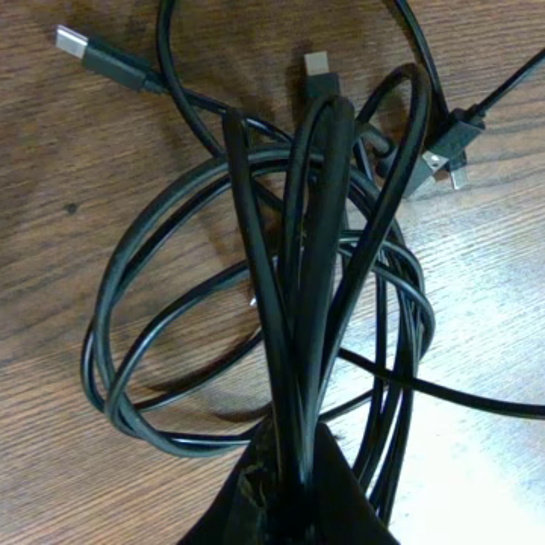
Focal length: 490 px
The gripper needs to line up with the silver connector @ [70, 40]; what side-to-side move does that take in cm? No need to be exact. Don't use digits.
Left six centimetres.
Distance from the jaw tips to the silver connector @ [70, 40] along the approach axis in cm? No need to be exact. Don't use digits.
Seven centimetres.
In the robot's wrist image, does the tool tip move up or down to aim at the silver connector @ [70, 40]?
Up.
